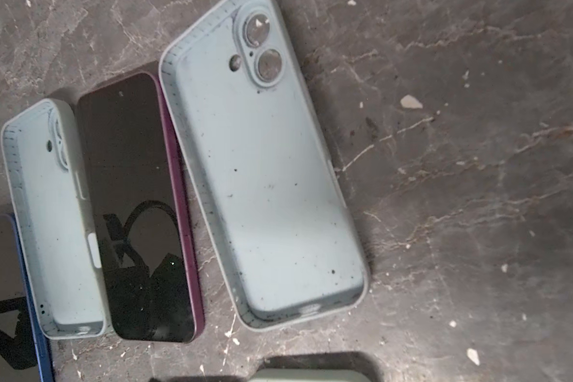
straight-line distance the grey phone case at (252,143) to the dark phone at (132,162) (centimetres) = 7.9
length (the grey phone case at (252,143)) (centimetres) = 15.7
